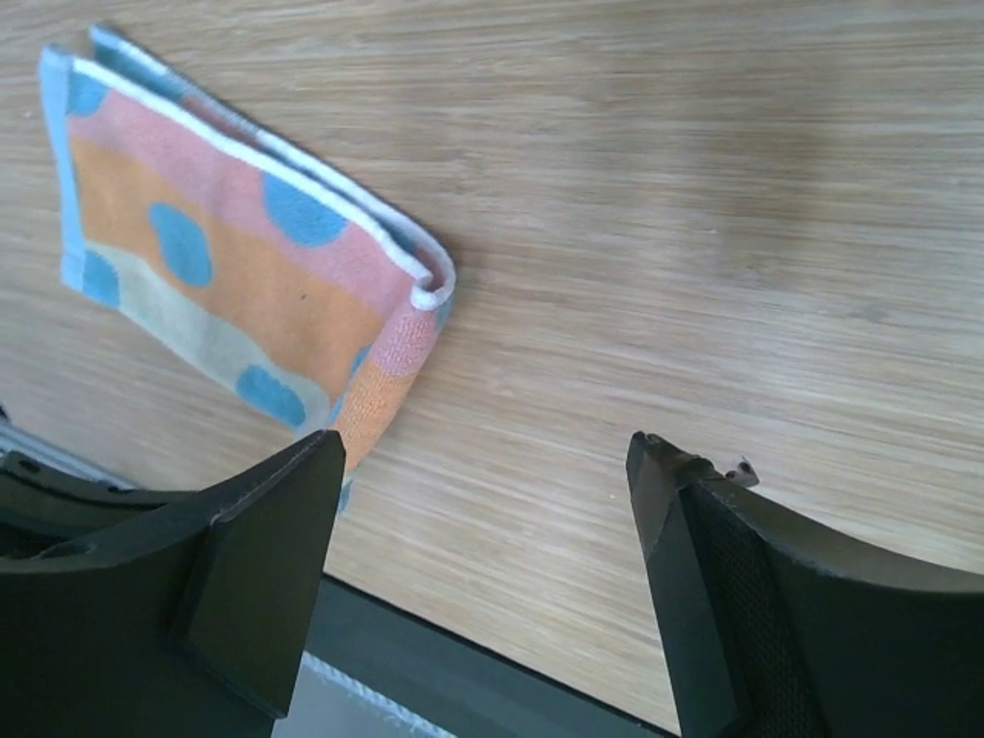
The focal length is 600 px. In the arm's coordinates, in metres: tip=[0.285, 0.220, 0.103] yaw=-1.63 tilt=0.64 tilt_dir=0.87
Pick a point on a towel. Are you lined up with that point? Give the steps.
Towel: pixel (237, 246)
Going straight down, the gripper lands at: (613, 315)
Error right in the picture ≈ -0.188 m
Error up in the picture ≈ -0.003 m
Picture right, in the arm's axes = (cos(yaw), sin(yaw)) = (cos(-1.63), sin(-1.63)) = (-0.059, -0.998)
Picture up, in the arm's axes = (-sin(yaw), cos(yaw)) = (0.998, -0.059)
Move = error right * picture right + error up * picture up = -0.188 * (-0.059, -0.998) + (-0.003) * (0.998, -0.059) = (0.008, 0.188) m
Goal = tip + move = (0.285, 0.220) + (0.008, 0.188) = (0.293, 0.408) m
Distance to move = sqrt(0.008^2 + 0.188^2) = 0.188 m
Lined up (within 0.02 m)? 0.188 >= 0.02, so no
